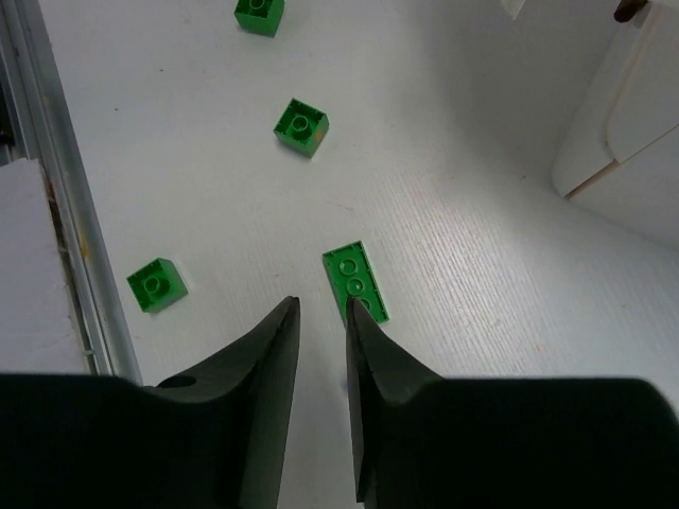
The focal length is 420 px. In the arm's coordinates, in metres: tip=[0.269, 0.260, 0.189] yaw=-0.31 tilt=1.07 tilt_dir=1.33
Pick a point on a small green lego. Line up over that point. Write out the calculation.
Small green lego: at (302, 126)
Where the gripper would land: (358, 322)
Offset right in the image ≈ -0.044 m
Offset up in the image ≈ 0.157 m
Image right, in the arm's axes = (cos(yaw), sin(yaw)) = (cos(-0.31), sin(-0.31)) = (0.952, -0.305)
Image up, in the arm's axes = (-sin(yaw), cos(yaw)) = (0.305, 0.952)
Move = offset right · image right + offset up · image up = -0.044 · (0.952, -0.305) + 0.157 · (0.305, 0.952) = (0.006, 0.163) m
Target = tip + move = (0.269, 0.260) + (0.006, 0.163) = (0.275, 0.423) m
Length of the move = √(0.006² + 0.163²) = 0.163 m
Lined up to begin with (within 0.02 m)? 0.163 ≥ 0.02, so no
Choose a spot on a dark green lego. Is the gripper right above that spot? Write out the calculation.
Dark green lego: at (156, 285)
Where the gripper would land: (358, 322)
Offset right in the image ≈ -0.158 m
Offset up in the image ≈ 0.028 m
Image right, in the arm's axes = (cos(yaw), sin(yaw)) = (cos(-0.31), sin(-0.31)) = (0.952, -0.305)
Image up, in the arm's axes = (-sin(yaw), cos(yaw)) = (0.305, 0.952)
Move = offset right · image right + offset up · image up = -0.158 · (0.952, -0.305) + 0.028 · (0.305, 0.952) = (-0.142, 0.075) m
Target = tip + move = (0.269, 0.260) + (-0.142, 0.075) = (0.127, 0.335) m
Length of the move = √((-0.142)² + 0.075²) = 0.161 m
Lined up (within 0.02 m)? 0.161 ≥ 0.02, so no
